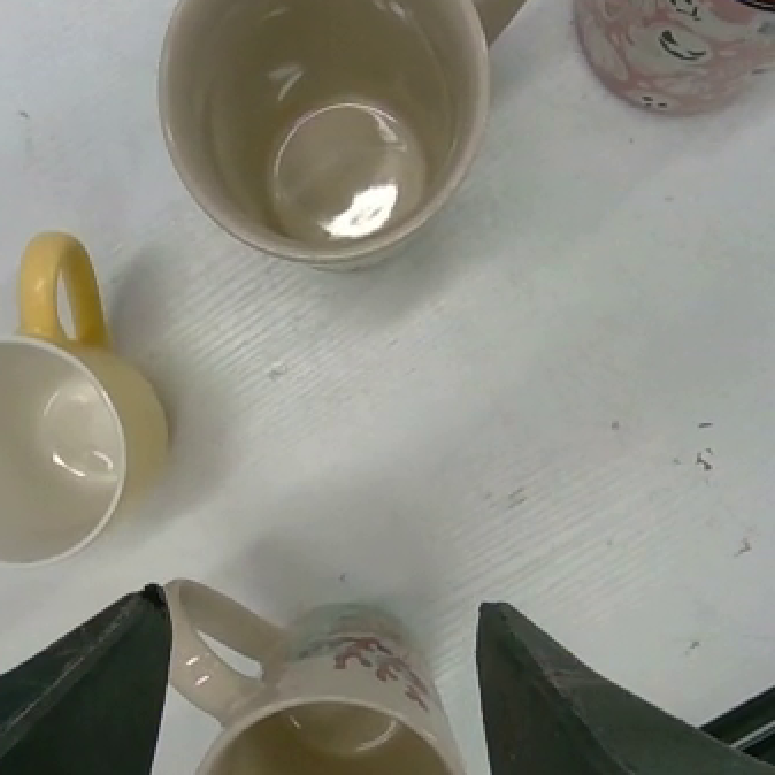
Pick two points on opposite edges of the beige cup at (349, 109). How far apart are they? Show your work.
Actual size ≈ 9.0 cm
Edge pixels: (162, 109), (486, 109)
Size in the image = 486 − 162 = 324 px
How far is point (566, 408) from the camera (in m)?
0.394
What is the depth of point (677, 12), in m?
0.283
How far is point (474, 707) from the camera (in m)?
0.420
